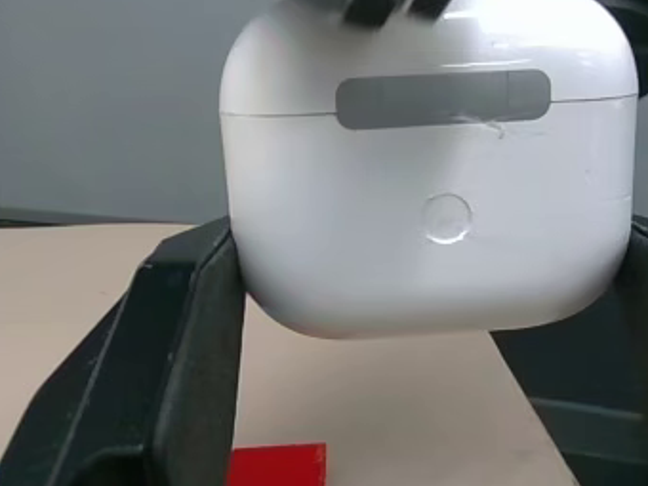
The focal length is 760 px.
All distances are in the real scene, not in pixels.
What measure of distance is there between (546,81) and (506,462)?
11.19 inches

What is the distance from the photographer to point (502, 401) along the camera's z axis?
1.252 feet

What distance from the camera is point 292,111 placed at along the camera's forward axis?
0.087 meters

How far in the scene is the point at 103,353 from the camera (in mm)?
71

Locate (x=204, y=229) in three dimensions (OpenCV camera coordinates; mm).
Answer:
(-16, -2, 100)

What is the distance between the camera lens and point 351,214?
0.090m

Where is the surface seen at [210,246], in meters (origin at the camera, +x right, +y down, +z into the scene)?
(-0.014, 0.000, 0.093)

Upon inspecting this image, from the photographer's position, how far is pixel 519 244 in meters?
0.091

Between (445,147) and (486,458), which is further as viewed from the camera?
(486,458)

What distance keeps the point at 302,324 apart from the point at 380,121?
2.8 cm

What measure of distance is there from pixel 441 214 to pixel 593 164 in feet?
0.063

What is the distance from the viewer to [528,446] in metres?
0.350

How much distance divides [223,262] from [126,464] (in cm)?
3.4

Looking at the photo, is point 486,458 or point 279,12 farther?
point 486,458

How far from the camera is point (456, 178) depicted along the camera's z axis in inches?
3.51

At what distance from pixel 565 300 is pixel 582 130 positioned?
2.1 centimetres

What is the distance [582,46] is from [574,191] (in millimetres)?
17

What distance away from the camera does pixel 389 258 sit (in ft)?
0.300

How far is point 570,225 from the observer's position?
90mm

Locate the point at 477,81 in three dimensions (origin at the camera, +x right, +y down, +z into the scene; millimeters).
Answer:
(18, -19, 86)
